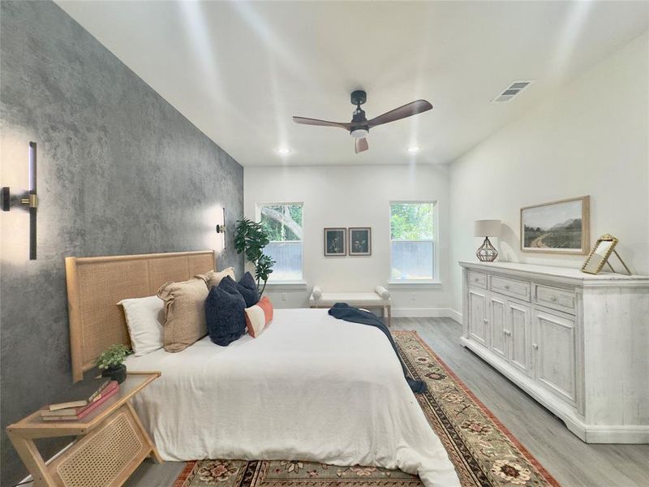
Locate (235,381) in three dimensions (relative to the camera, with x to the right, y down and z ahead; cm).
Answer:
(-56, 88, 170)

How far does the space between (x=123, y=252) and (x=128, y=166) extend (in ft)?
2.25

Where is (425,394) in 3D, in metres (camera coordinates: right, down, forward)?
(0.92, 1.37, 2.42)

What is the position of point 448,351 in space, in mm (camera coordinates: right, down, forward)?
(1564, 1359, 3375)

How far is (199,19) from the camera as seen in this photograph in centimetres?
167

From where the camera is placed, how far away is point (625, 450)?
1772 mm

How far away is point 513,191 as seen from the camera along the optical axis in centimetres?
322

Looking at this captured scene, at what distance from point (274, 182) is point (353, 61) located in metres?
3.17

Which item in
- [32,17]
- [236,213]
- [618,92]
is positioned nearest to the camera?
[32,17]

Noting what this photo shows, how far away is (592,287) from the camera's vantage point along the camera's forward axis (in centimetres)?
186

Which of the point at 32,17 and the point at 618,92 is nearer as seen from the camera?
the point at 32,17

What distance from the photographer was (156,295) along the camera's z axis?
219cm

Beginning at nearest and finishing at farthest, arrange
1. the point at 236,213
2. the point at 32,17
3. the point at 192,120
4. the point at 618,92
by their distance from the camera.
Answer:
the point at 32,17 < the point at 618,92 < the point at 192,120 < the point at 236,213

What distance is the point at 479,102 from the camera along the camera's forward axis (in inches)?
107

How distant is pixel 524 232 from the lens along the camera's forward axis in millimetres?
3020

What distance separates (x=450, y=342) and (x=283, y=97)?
364cm

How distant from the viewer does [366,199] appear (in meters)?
4.98

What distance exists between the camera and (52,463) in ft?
4.11

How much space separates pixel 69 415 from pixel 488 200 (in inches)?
177

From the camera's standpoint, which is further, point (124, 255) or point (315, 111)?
point (315, 111)

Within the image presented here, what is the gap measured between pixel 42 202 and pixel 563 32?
3439mm

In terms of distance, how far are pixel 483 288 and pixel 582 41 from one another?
228 centimetres

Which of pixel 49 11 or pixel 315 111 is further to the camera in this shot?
pixel 315 111
